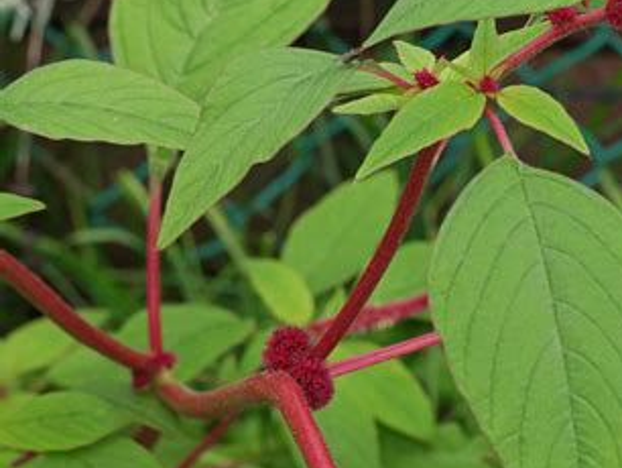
**Next, the distance between point 251,131 and the red stem at 381,251. In centimeters, please.**
About 9.0 cm.

**For this image, is the camera closer to point 251,131 or not, when compared with point 98,407? Return a boolean.**
True

**How far back from the lens is the red stem at 381,251? In centimeters, please.**
About 97.9 cm.

